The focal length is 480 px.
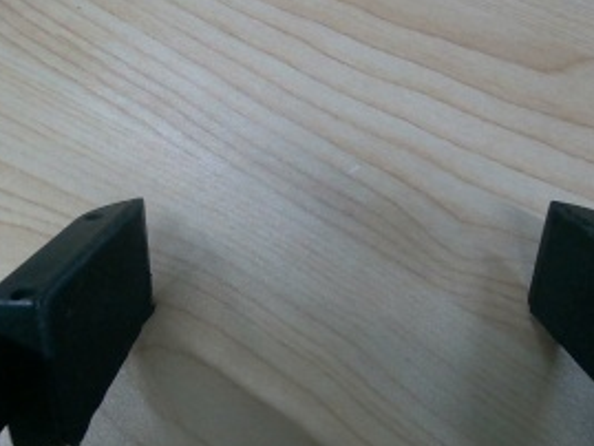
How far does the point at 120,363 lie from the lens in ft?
0.239

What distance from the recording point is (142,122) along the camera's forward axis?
12.0cm

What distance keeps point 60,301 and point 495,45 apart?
0.416 feet

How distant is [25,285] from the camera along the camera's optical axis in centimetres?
5.6

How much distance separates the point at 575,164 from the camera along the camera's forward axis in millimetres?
115

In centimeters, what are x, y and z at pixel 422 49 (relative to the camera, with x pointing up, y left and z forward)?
(4.8, -3.5, 13.1)

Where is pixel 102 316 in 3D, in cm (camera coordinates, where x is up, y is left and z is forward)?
(-1.3, 2.7, 6.7)

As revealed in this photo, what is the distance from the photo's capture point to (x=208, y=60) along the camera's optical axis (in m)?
0.130

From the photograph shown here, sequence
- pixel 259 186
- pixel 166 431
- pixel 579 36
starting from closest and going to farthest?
1. pixel 166 431
2. pixel 259 186
3. pixel 579 36

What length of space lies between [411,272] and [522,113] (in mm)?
54

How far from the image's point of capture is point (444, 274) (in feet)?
0.336

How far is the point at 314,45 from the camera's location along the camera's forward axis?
0.433 feet

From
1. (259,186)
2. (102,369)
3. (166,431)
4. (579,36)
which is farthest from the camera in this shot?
(579,36)

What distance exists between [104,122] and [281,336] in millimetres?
70

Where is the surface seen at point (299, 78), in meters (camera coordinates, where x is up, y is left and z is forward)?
(0.039, -0.001, 0.127)

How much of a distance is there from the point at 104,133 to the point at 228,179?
35 mm

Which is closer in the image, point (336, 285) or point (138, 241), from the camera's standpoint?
point (138, 241)

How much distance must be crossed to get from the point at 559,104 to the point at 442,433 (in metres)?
0.087

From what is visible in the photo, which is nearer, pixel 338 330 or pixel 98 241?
pixel 98 241

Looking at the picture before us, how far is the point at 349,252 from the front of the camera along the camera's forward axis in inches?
4.12

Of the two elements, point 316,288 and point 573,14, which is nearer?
point 316,288

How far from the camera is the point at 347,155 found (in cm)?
11.6

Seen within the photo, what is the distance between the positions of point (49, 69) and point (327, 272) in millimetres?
94
